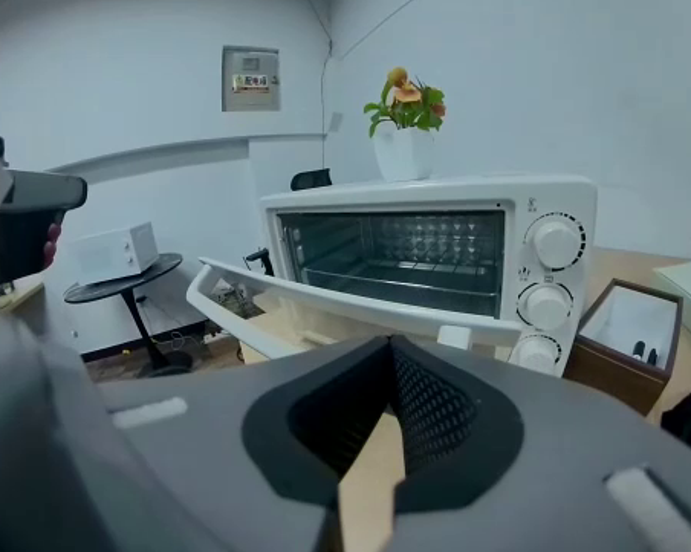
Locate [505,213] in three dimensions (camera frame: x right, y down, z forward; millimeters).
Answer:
(138, -51, 165)

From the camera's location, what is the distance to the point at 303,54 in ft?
4.66

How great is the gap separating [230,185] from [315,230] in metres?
1.63

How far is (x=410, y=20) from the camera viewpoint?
774 mm

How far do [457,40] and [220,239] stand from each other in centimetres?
203.5

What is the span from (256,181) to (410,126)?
1.75 m

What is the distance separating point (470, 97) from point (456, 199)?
1.01m

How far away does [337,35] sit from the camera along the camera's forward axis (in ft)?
4.38

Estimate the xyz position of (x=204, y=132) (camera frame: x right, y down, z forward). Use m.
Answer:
(-1.073, -0.963, 1.389)

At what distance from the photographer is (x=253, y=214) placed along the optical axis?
1824 mm

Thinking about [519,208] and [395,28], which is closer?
[519,208]

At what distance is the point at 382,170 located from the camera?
0.29 m

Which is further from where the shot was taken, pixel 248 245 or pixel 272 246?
pixel 248 245

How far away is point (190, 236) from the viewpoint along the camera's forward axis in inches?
65.72

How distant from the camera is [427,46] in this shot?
77.9cm

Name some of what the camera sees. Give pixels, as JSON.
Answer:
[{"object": "oven", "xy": [431, 245]}, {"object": "handle bar", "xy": [364, 305]}]

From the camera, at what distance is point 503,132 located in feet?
2.24

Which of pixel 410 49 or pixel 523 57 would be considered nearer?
pixel 523 57
